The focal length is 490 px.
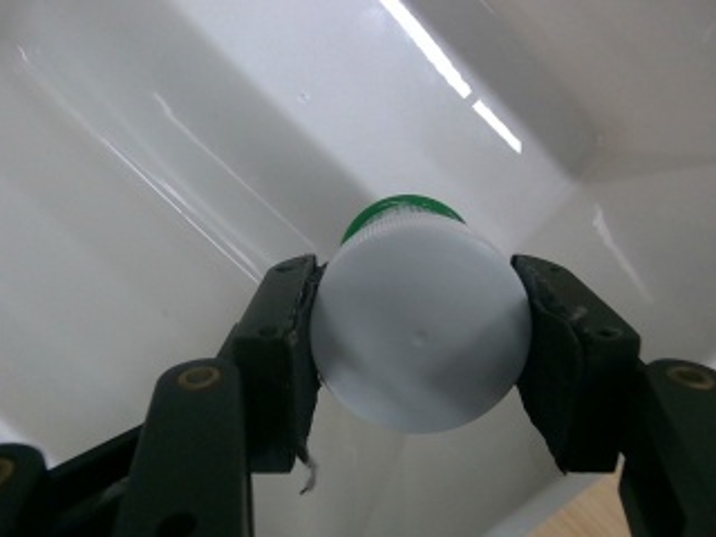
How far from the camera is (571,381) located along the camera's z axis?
0.073 m

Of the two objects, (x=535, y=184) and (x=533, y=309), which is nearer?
(x=533, y=309)

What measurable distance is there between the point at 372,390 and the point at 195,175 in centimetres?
15.7

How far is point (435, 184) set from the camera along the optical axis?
20.4 cm

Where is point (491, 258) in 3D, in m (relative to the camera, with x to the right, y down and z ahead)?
(0.023, -0.002, 0.084)

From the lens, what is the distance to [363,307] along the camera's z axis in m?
0.086

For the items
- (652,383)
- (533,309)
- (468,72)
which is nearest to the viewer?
(652,383)

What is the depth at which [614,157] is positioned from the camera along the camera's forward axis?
186 millimetres

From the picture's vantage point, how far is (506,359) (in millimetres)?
87

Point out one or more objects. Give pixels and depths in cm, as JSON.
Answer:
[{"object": "white bottle", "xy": [417, 330], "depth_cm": 8.6}]

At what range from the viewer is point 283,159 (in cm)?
20.8

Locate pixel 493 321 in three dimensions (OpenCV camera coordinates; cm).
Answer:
(2.4, 0.9, 8.6)

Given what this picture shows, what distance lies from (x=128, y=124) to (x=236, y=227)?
6.2 centimetres

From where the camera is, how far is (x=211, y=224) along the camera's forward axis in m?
0.218

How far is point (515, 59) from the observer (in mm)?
189

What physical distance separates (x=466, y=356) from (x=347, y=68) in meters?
0.148

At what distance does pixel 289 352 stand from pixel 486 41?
16.5cm

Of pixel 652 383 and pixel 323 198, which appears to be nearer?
pixel 652 383
